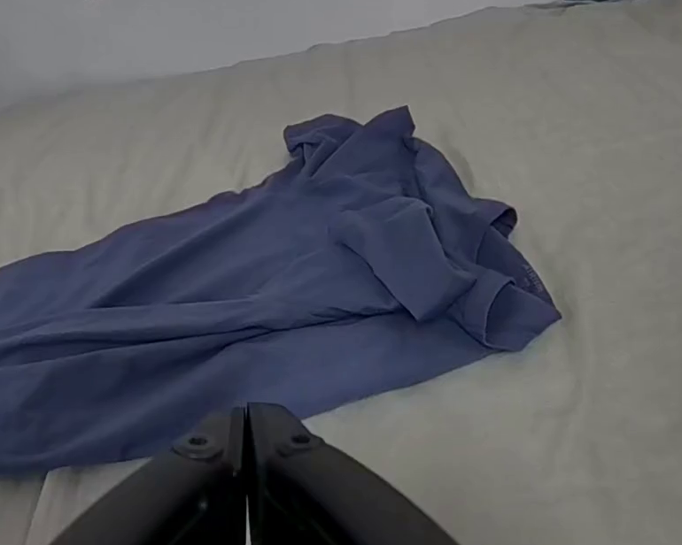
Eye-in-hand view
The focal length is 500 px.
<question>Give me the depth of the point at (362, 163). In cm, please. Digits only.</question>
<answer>51.1</answer>
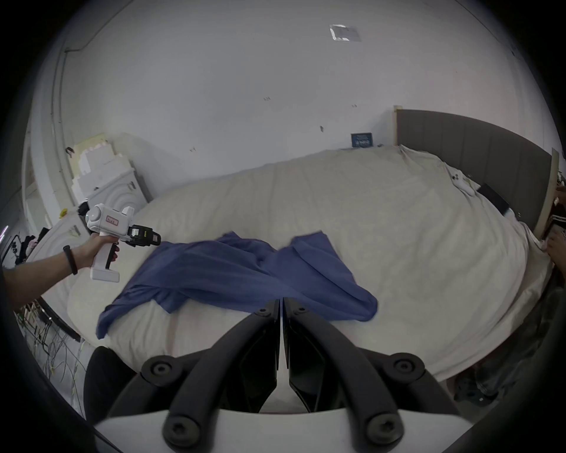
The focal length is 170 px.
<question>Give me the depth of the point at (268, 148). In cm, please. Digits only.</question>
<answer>112.9</answer>
